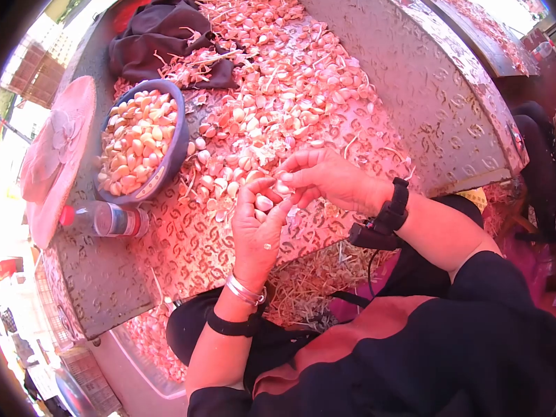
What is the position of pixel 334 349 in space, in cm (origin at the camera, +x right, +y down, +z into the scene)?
(8.3, 21.4, 26.6)

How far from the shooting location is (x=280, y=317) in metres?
0.708

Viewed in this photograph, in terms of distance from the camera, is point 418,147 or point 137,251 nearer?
point 418,147

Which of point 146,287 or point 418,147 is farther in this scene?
point 146,287

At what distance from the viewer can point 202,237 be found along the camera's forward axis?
0.408 m

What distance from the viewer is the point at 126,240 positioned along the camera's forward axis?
16.23 inches

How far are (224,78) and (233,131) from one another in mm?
135

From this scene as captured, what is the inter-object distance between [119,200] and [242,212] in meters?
0.281

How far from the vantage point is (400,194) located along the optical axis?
234 mm

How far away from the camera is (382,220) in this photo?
247 mm

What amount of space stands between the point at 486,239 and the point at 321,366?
0.290 metres

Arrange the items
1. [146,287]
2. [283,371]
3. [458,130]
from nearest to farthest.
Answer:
[458,130] → [283,371] → [146,287]

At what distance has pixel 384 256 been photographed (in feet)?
2.202

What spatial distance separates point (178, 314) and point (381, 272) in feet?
2.003

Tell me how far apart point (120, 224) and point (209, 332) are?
0.263 meters

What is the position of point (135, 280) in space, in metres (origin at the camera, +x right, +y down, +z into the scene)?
(-0.335, 0.160, 0.394)

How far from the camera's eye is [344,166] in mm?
245

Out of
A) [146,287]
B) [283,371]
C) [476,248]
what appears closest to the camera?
[476,248]

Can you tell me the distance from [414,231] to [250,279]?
0.212 metres

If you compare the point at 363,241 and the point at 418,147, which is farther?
the point at 418,147

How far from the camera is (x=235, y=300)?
236 millimetres

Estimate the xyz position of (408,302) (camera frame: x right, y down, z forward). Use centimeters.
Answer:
(16.9, 12.2, 22.1)

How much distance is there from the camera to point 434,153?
0.294 metres
